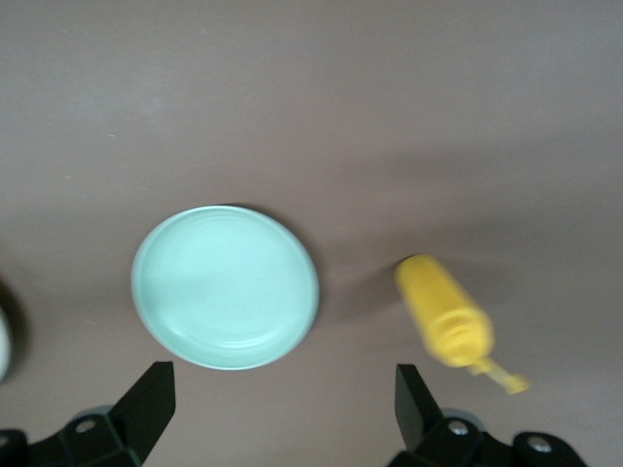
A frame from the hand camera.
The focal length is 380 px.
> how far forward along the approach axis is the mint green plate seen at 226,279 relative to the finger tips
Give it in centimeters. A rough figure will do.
The mint green plate seen at 226,279 is 27 cm ahead.
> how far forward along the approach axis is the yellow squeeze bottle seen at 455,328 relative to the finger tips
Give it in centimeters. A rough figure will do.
The yellow squeeze bottle seen at 455,328 is 12 cm ahead.
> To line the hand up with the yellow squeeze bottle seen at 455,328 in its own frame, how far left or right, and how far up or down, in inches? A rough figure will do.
The alignment correction needed for the yellow squeeze bottle seen at 455,328 in the gripper's frame is 5 in to the right and 1 in down.
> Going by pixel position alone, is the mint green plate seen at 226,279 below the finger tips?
No.
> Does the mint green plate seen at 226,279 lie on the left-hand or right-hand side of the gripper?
Left, I think.
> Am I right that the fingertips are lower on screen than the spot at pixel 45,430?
No.
